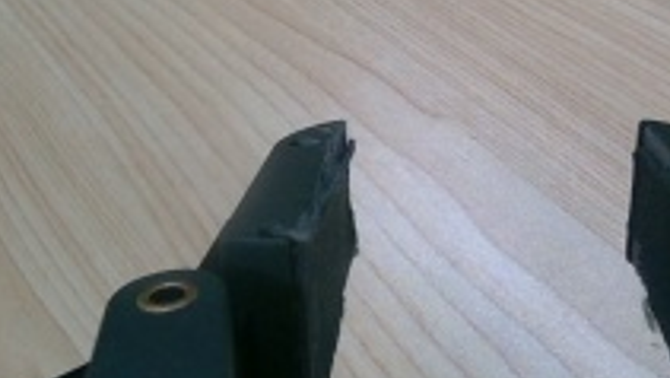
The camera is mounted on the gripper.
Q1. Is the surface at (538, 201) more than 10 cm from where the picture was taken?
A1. Yes.

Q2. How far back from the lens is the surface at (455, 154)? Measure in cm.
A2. Around 19 cm.

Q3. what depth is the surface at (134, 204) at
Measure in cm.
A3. Around 22 cm.

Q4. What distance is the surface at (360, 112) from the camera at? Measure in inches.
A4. Around 8 in.

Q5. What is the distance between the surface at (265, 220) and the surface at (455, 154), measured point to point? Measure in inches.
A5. Around 5 in.

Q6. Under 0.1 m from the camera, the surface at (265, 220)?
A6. Yes.

